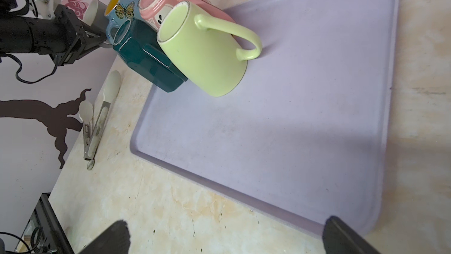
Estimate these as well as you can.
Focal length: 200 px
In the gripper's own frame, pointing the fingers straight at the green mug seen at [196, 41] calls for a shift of 36 mm left and 55 mm up.
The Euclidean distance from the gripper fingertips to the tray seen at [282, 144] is 135 mm.
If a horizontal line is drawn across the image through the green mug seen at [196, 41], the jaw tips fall below it.
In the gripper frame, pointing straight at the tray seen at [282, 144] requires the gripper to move down.
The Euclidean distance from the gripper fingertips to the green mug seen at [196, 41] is 191 mm.
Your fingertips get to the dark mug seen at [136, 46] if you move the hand 139 mm left, 38 mm up and 255 mm forward.
